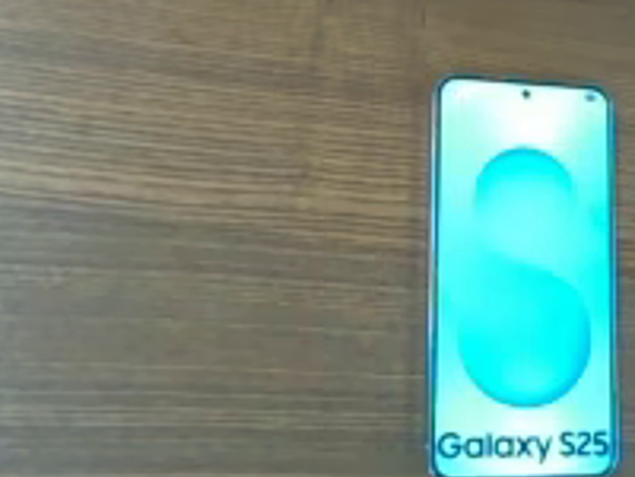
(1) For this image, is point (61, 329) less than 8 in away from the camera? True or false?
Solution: False
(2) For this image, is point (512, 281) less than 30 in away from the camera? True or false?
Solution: True
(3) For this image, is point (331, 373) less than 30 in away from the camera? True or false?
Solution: True
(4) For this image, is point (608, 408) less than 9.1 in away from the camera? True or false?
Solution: False
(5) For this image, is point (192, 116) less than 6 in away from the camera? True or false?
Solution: False
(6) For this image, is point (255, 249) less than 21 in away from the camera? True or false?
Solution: True
